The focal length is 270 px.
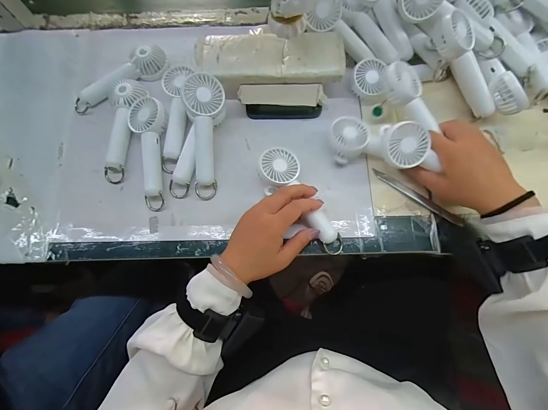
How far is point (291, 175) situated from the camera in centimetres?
36.4

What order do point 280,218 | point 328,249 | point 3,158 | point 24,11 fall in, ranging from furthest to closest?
1. point 24,11
2. point 3,158
3. point 328,249
4. point 280,218

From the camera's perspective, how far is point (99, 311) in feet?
1.771

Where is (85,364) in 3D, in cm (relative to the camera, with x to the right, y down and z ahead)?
(-35.6, 30.3, 51.0)

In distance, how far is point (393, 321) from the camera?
0.501 metres

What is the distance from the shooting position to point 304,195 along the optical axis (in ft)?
1.144

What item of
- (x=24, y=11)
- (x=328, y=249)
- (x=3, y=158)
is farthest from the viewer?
(x=24, y=11)

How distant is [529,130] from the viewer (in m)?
0.405

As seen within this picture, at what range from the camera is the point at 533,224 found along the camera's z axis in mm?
275

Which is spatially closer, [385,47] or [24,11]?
[385,47]

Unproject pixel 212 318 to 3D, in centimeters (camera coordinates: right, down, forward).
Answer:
(-7.1, 13.0, 30.8)

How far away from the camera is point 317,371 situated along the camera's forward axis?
283mm

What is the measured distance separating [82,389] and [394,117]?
716 mm

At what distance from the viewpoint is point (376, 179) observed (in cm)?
38.8

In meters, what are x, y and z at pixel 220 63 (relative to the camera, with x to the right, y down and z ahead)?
(-0.078, -0.205, 0.390)

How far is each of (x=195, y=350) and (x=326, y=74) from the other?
397 millimetres

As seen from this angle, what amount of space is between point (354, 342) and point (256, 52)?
54.9 centimetres

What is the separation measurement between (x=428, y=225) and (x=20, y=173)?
0.591 meters

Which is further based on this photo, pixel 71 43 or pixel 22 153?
pixel 71 43

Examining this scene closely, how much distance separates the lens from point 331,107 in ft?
1.410

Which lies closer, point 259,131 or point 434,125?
point 434,125

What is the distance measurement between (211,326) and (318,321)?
38.7 cm

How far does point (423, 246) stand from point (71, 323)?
627 millimetres
